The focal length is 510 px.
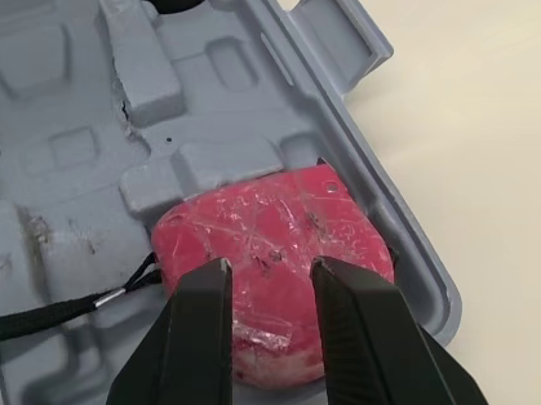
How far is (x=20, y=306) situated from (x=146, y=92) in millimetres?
78

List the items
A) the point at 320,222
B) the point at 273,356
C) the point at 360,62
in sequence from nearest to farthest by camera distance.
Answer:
the point at 273,356 < the point at 320,222 < the point at 360,62

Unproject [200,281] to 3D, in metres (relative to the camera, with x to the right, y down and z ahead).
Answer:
(-0.012, 0.013, 0.084)

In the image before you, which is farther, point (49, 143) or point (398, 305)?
point (49, 143)

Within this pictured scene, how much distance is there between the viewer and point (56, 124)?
0.165m

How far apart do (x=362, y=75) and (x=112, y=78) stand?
8.5 cm

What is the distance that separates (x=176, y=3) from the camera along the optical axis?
0.188 m

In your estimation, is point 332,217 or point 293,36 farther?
point 293,36

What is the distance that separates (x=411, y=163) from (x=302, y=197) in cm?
6.3

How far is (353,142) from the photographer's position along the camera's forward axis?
160 mm

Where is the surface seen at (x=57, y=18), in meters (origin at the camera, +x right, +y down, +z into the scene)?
(-0.081, -0.069, 0.189)

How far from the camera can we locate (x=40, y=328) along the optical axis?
11.9 cm

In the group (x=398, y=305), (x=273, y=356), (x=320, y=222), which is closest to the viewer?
(x=398, y=305)

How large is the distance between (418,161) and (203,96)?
80 millimetres

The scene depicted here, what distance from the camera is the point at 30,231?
13.9 cm

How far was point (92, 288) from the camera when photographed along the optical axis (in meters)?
0.137

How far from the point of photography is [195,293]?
0.080 m

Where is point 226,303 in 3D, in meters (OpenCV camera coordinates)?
(-0.007, 0.016, 0.079)

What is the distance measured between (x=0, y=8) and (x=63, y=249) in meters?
0.105

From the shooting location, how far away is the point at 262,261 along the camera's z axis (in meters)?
0.126

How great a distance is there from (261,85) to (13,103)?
0.278 ft

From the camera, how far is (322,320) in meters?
0.092

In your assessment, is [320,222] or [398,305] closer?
[398,305]
